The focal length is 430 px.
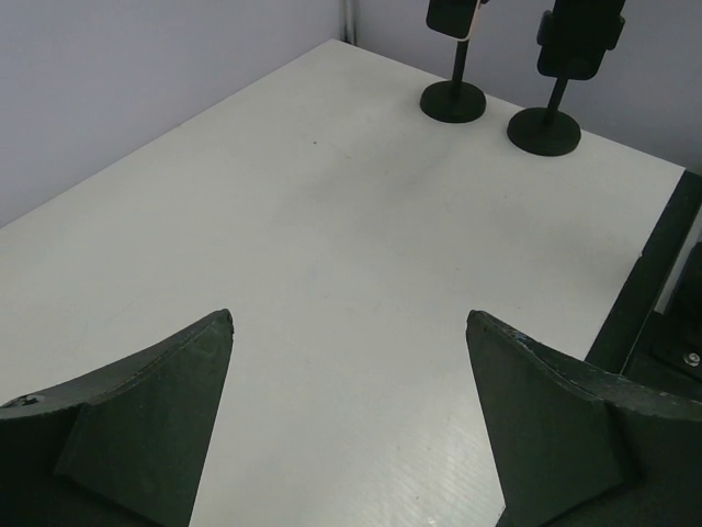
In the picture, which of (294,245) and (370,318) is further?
(294,245)

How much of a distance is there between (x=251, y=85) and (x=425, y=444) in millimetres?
683

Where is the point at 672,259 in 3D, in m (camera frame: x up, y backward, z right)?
(0.014, -0.533, 0.401)

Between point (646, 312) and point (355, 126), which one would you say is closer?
point (646, 312)

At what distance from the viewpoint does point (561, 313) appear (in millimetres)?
489

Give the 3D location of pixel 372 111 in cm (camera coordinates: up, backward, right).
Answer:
(27.1, -73.3, 3.3)

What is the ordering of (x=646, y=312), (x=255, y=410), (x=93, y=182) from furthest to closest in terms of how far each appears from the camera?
(x=93, y=182)
(x=646, y=312)
(x=255, y=410)

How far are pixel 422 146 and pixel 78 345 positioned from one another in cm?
53.7

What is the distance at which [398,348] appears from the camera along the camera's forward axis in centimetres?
46.5

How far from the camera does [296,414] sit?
1.388 feet

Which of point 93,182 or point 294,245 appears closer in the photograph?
point 294,245

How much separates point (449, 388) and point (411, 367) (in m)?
0.04

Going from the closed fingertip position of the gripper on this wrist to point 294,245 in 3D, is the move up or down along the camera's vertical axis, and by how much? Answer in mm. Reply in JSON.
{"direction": "up", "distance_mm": 49}

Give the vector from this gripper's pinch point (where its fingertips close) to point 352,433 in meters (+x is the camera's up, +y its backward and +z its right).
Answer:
(-0.138, -0.262, 0.001)

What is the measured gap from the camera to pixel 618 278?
1.692 ft

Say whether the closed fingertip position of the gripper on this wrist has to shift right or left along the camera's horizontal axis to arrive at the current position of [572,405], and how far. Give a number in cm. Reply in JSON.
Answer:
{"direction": "right", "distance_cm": 4.2}

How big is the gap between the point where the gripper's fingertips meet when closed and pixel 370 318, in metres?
0.34

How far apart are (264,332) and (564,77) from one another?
50.2 cm

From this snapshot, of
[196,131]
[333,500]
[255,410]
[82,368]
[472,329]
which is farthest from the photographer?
[196,131]

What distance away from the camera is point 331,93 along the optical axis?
2.518 feet

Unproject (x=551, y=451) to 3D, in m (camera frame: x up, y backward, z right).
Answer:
(-0.037, -0.087, 0.040)

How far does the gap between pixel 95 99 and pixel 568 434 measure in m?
0.70

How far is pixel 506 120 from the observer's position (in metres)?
0.71

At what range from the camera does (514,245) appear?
0.55 m

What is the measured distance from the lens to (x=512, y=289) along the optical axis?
0.51 m

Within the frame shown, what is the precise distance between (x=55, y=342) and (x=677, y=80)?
89.1 cm

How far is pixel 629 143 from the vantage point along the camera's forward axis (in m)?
0.71
